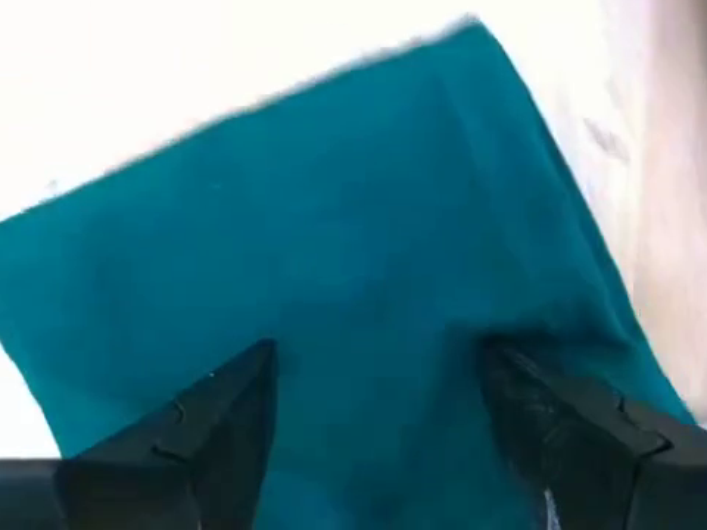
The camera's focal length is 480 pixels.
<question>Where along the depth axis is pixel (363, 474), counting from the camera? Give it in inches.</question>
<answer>Depth: 4.8 in.</answer>
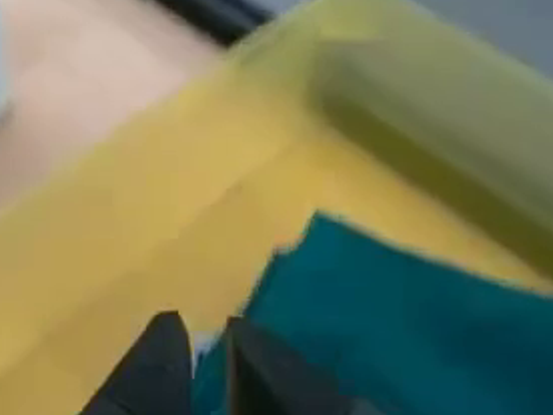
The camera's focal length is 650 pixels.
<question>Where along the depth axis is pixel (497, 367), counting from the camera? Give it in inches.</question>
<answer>Depth: 7.7 in.</answer>
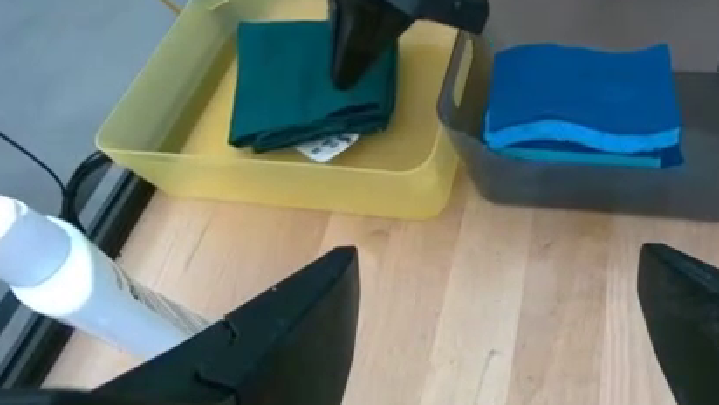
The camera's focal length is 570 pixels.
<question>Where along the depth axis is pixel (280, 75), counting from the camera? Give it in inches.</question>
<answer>Depth: 17.5 in.</answer>
